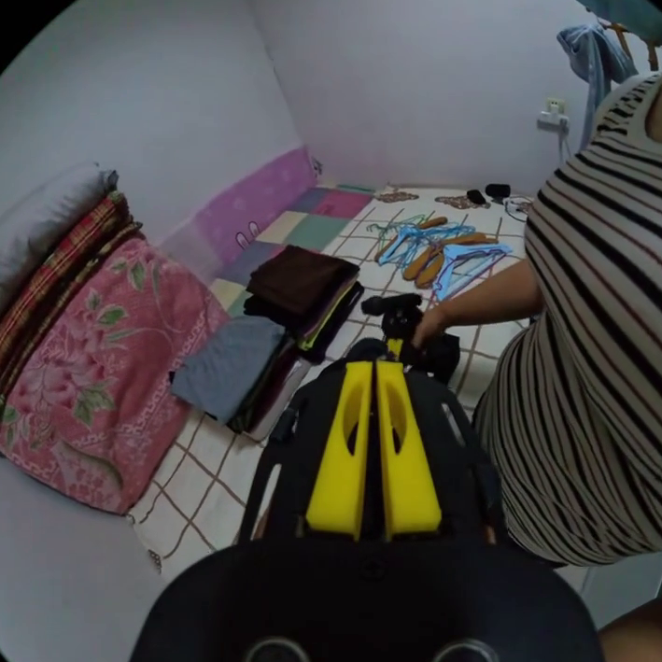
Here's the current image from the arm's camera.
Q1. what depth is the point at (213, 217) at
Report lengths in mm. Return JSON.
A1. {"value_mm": 1616}

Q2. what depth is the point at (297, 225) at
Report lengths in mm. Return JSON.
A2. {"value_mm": 1868}

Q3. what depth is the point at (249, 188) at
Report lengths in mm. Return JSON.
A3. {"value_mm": 1769}

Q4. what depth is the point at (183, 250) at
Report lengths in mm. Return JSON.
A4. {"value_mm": 1525}

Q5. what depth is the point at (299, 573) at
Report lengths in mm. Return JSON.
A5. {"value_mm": 40}

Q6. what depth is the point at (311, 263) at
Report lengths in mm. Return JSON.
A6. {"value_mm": 986}

